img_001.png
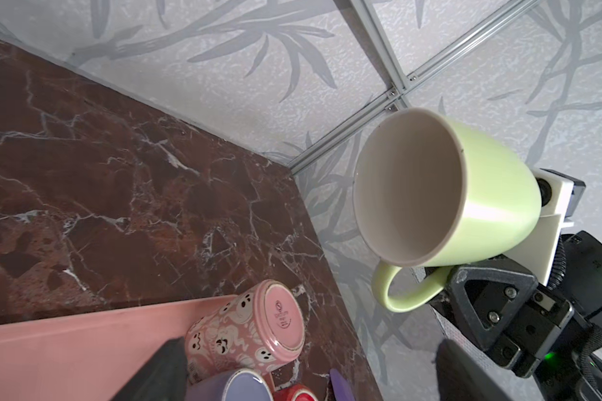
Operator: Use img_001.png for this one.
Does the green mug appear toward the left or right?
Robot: right
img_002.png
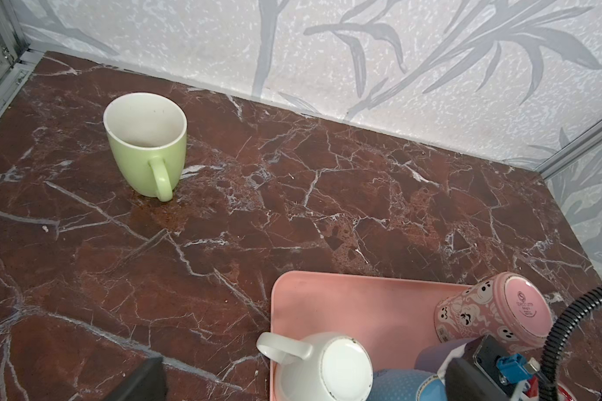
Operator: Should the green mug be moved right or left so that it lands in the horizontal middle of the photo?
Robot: right
